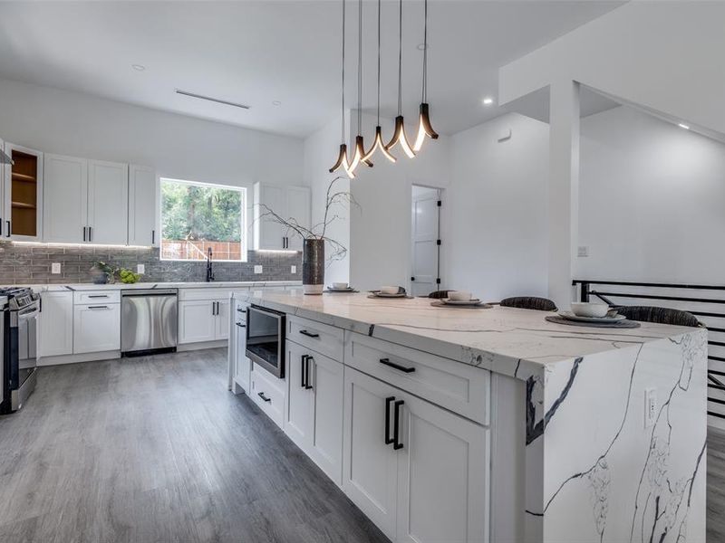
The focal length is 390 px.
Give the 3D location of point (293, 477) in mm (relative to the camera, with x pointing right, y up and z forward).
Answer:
(-360, -1083, 2079)

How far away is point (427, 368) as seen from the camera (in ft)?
4.10

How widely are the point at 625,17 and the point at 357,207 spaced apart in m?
3.20

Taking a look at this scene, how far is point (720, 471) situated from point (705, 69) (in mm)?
2543

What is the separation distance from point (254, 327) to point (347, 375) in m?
1.30

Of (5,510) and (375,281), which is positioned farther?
(375,281)

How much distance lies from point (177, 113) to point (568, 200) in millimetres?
4954

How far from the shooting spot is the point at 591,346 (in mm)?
1103

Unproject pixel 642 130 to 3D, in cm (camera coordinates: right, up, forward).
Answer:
(276, 138, 375)

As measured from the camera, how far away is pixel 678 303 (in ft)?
11.3

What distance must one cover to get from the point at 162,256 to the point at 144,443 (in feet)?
11.2

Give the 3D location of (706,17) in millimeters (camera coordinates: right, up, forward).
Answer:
(2299, 1696, 2529)

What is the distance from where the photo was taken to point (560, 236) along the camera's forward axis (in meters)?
3.30

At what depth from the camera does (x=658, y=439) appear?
1.22 m

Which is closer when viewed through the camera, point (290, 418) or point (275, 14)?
point (290, 418)

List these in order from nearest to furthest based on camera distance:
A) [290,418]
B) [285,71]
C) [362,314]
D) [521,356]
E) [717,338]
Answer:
[521,356], [362,314], [290,418], [717,338], [285,71]

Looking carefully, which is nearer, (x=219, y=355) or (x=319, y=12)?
(x=319, y=12)

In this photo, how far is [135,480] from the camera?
2.07 meters

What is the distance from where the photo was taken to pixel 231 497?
6.30 ft

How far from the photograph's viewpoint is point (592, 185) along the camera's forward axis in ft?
13.8

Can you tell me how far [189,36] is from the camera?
3553 millimetres

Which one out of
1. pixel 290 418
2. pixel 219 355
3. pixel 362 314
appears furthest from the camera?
pixel 219 355

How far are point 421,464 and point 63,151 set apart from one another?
547cm
